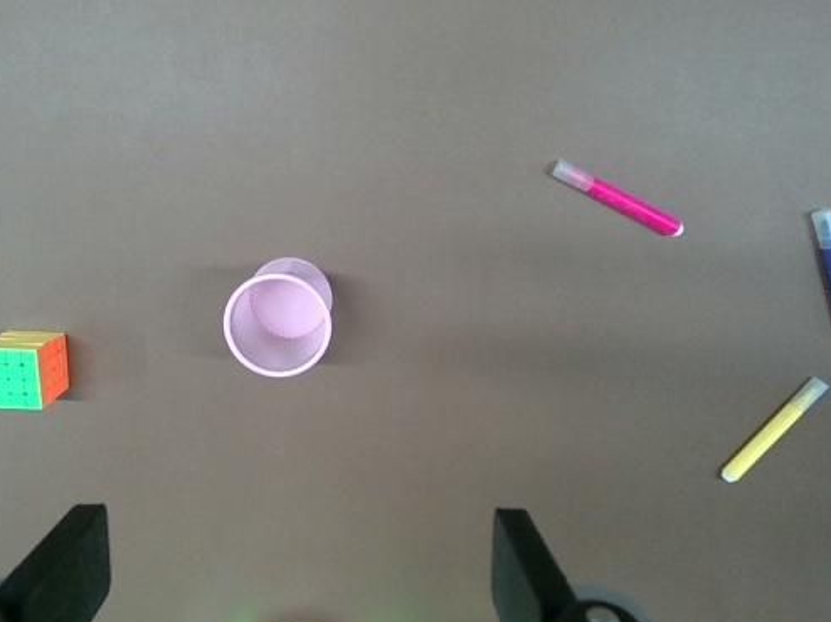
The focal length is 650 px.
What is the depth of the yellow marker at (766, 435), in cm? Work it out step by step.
Physical span ≈ 13.3 cm
Edge pixels: (723, 479), (821, 382)
Span in pixels = √((821 − 723)² + (479 − 382)²) = 138 px
Distance from the camera = focal length × physical span ÷ span in pixels = 650 × 13.3 ÷ 138 = 62.6 cm
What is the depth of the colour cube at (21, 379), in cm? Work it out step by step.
Physical span ≈ 7.6 cm
Edge pixels: (21, 332), (21, 409)
Span in pixels = 409 − 332 = 77 px
Distance from the camera = focal length × physical span ÷ span in pixels = 650 × 7.6 ÷ 77 = 64.2 cm
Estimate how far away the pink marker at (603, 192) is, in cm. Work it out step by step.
Physical span ≈ 13.5 cm
Edge pixels: (553, 166), (682, 233)
Span in pixels = √((682 − 553)² + (233 − 166)²) = 145 px
Distance from the camera = focal length × physical span ÷ span in pixels = 650 × 13.5 ÷ 145 = 60.5 cm
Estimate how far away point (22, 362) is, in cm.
60.4
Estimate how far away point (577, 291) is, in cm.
62.9
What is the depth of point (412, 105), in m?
0.594
